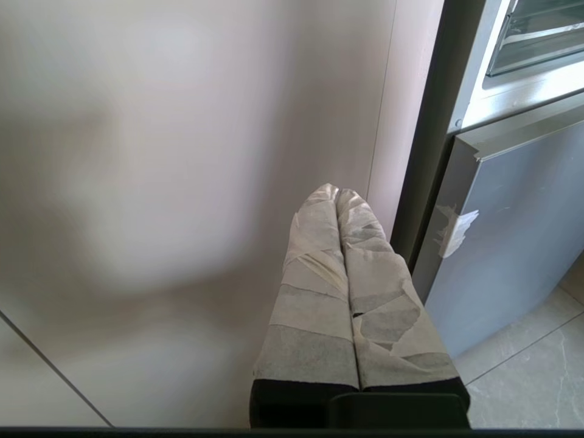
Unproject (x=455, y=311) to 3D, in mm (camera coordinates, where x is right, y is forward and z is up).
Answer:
(337, 822, -190)

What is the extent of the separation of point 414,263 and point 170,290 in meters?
0.425

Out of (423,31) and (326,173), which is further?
(326,173)

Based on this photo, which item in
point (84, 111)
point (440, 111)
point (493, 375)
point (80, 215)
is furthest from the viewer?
point (493, 375)

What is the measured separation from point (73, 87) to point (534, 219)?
2.377 ft

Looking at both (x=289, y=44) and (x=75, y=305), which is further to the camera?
(x=75, y=305)

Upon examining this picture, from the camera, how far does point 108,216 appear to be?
397 millimetres

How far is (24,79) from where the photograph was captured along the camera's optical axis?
294mm

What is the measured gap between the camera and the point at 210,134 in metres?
0.392

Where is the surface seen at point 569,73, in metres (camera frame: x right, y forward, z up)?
(0.416, 0.594, 0.218)

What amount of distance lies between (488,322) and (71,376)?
92.0 centimetres

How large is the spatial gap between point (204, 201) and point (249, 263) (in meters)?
0.137

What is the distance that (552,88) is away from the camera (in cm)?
59.3

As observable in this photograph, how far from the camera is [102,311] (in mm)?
476

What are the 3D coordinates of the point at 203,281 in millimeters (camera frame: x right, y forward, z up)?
(-116, 525, -80)

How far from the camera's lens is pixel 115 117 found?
0.340m

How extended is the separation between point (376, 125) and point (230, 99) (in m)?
0.197

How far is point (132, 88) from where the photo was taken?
33.2 cm

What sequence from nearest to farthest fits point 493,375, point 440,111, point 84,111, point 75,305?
1. point 84,111
2. point 75,305
3. point 440,111
4. point 493,375

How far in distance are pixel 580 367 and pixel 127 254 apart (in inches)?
49.12

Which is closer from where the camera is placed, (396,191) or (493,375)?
(396,191)

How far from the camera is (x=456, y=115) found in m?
0.523

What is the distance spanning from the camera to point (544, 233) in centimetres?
77.9
